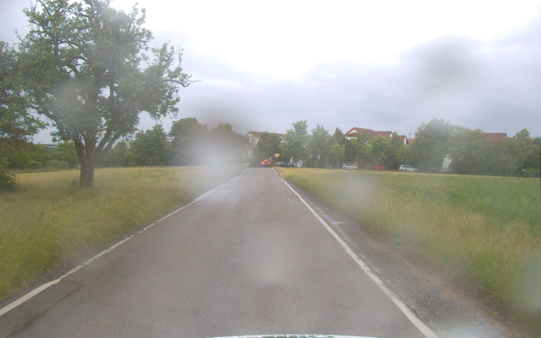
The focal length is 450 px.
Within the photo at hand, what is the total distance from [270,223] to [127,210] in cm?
341

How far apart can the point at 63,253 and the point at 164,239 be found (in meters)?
1.92

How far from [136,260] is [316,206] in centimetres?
986

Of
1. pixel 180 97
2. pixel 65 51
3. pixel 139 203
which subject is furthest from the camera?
pixel 180 97

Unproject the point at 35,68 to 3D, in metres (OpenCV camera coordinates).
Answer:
(-8.04, -3.14, 15.30)

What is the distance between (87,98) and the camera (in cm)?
1918

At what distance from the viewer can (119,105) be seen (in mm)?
18202

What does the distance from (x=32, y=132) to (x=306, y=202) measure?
14.6 m

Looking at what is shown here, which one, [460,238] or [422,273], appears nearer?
[422,273]

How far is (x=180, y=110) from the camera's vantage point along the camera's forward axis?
19.6 meters

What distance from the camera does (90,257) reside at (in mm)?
7413

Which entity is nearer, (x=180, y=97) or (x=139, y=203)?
(x=139, y=203)

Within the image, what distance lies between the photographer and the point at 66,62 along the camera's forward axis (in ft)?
63.7

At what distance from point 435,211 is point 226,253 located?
5.64 metres

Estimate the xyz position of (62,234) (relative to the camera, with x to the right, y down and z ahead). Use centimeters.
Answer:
(-311, 96, 668)

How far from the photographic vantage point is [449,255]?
673cm

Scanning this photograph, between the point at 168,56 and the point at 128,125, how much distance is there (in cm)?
452

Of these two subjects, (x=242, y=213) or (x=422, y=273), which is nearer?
(x=422, y=273)

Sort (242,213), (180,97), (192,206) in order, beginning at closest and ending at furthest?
(242,213), (192,206), (180,97)

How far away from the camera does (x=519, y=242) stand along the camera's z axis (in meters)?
7.12

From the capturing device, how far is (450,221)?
29.1ft

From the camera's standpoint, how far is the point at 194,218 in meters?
12.2

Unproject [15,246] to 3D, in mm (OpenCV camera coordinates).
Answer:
(-3474, 1021, 6104)
